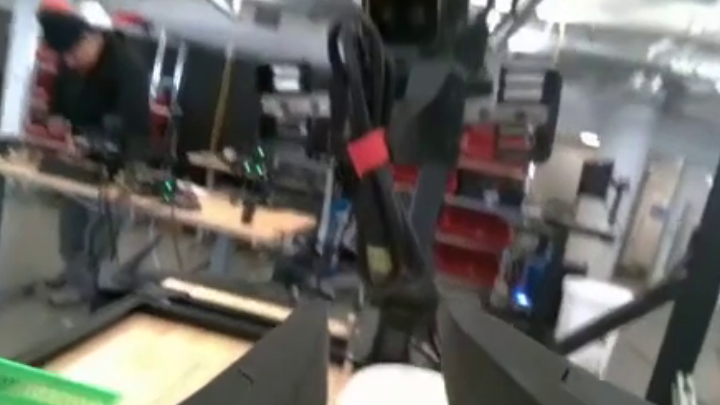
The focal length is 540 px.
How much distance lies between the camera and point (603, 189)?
382.9cm

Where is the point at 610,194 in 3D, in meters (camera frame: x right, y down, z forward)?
(1.758, -0.055, 3.830)

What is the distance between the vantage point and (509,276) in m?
3.864

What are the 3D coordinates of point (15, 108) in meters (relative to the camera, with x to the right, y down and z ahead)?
(-2.875, -0.787, 4.373)

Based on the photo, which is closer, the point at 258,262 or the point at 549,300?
the point at 258,262

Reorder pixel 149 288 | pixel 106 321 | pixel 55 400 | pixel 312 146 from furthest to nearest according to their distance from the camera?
pixel 149 288
pixel 106 321
pixel 55 400
pixel 312 146

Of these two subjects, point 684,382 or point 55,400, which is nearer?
point 55,400

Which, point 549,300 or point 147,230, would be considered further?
point 549,300

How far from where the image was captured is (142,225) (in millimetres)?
2088

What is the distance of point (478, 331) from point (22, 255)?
3.660m

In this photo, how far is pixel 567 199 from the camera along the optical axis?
389.8 centimetres

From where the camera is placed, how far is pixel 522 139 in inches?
12.77

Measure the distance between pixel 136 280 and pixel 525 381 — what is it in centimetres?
141.8

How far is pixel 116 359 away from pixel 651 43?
4.388 meters

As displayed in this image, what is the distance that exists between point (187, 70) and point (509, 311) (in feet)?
10.666

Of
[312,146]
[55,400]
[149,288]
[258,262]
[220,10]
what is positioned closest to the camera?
[312,146]

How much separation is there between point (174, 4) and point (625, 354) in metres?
4.486

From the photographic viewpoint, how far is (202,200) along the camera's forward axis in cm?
220.4

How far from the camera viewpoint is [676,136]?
4.022 metres

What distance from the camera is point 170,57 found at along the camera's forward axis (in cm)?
456.0

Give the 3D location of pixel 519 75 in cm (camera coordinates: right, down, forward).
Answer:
(9.3, -7.4, 32.0)

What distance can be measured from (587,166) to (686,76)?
1.013 metres

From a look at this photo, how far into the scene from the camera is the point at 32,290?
2.766m
